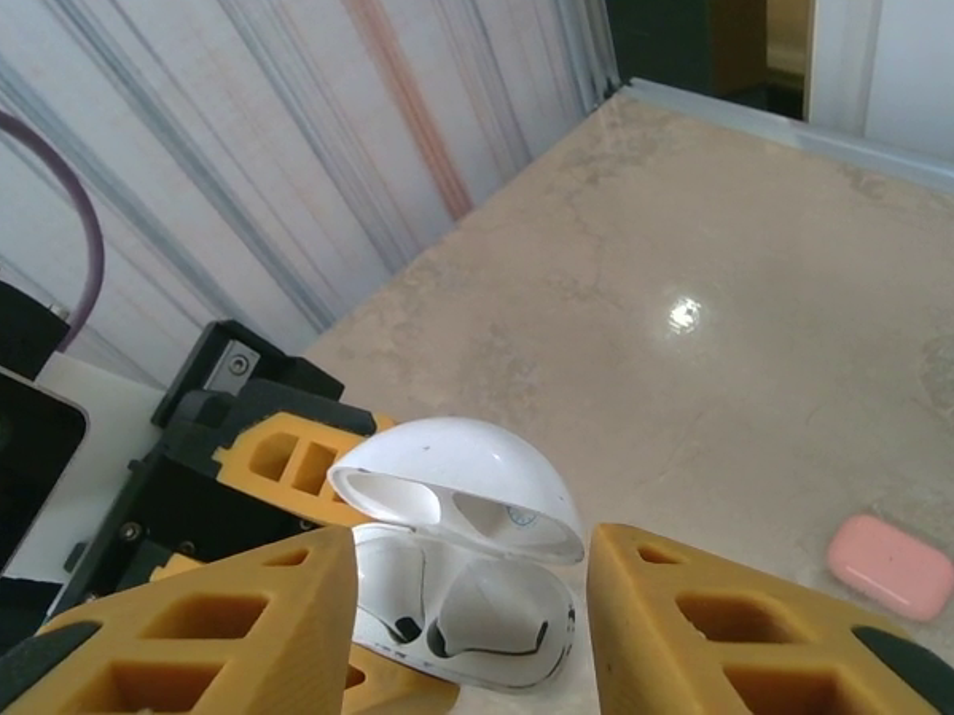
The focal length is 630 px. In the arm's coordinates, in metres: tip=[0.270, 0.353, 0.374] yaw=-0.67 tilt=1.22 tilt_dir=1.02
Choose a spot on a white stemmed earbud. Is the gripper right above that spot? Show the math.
White stemmed earbud: pixel (389, 562)
Where the gripper would land: (502, 588)
Offset right in the image ≈ -0.017 m
Offset up in the image ≈ 0.004 m
Image right, in the arm's axes = (cos(yaw), sin(yaw)) = (cos(-0.67), sin(-0.67)) = (0.784, -0.621)
Image up, in the arm's axes = (-sin(yaw), cos(yaw)) = (0.621, 0.784)
Move = offset right × image right + offset up × image up = -0.017 × (0.784, -0.621) + 0.004 × (0.621, 0.784) = (-0.011, 0.014) m
Target = tip + move = (0.270, 0.353) + (-0.011, 0.014) = (0.259, 0.367) m
Distance to move = √((-0.011)² + 0.014²) = 0.018 m
Lined up (within 0.02 m)? 0.018 < 0.02, so yes
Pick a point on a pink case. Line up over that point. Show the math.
Pink case: pixel (878, 559)
Where the gripper would land: (502, 588)
Offset right in the image ≈ 0.135 m
Offset up in the image ≈ 0.108 m
Image right, in the arm's axes = (cos(yaw), sin(yaw)) = (cos(-0.67), sin(-0.67)) = (0.784, -0.621)
Image up, in the arm's axes = (-sin(yaw), cos(yaw)) = (0.621, 0.784)
Move = offset right × image right + offset up × image up = 0.135 × (0.784, -0.621) + 0.108 × (0.621, 0.784) = (0.173, 0.001) m
Target = tip + move = (0.270, 0.353) + (0.173, 0.001) = (0.443, 0.354) m
Distance to move = √(0.173² + 0.001²) = 0.173 m
Lined up before moving (within 0.02 m)? 0.173 ≥ 0.02, so no
